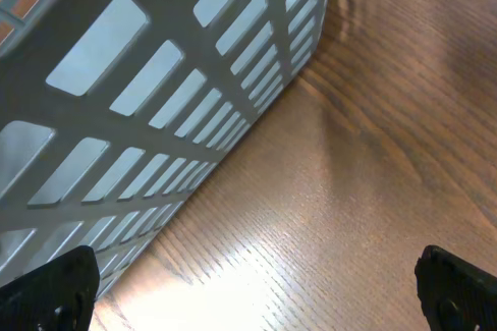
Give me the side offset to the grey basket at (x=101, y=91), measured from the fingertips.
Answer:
left 37 millimeters
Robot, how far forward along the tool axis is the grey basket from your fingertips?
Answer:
10 millimeters
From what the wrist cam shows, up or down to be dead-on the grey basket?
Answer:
up
